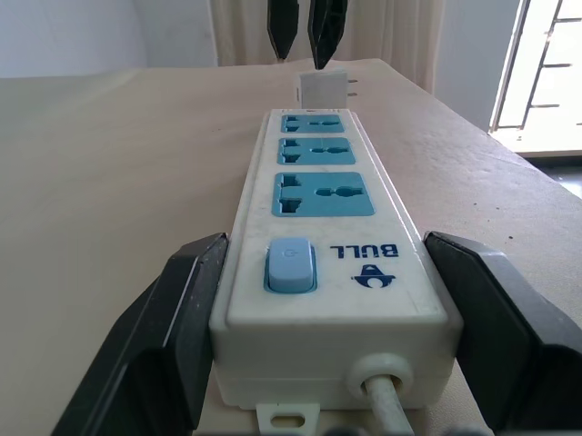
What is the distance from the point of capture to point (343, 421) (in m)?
0.091

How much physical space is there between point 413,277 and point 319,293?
0.023 meters

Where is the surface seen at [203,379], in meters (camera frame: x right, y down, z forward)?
(-0.018, 0.033, 0.074)

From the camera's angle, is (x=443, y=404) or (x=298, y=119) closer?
(x=443, y=404)

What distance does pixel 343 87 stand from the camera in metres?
0.271

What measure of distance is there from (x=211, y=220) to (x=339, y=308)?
0.388 feet

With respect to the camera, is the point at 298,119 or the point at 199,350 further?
the point at 298,119

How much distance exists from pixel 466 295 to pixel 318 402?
0.145 ft

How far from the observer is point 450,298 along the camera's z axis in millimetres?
81

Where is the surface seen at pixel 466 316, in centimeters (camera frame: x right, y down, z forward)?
(3.8, 2.1, 7.7)

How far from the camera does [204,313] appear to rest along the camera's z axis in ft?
0.249

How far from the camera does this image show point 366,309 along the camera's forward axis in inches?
3.11

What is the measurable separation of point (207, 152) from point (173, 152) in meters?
0.027

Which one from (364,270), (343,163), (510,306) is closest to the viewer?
(510,306)

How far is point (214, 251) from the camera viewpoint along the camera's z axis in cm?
9.0

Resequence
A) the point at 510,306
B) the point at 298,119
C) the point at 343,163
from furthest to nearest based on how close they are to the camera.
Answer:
the point at 298,119
the point at 343,163
the point at 510,306

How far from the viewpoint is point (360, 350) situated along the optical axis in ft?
0.262

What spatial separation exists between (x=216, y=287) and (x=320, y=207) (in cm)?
4.6

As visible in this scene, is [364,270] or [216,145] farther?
[216,145]

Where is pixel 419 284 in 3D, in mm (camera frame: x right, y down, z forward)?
(30, 16, 84)

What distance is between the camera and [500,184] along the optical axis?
20.1 cm

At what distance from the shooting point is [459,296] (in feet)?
0.263

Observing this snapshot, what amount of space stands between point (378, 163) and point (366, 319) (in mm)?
95
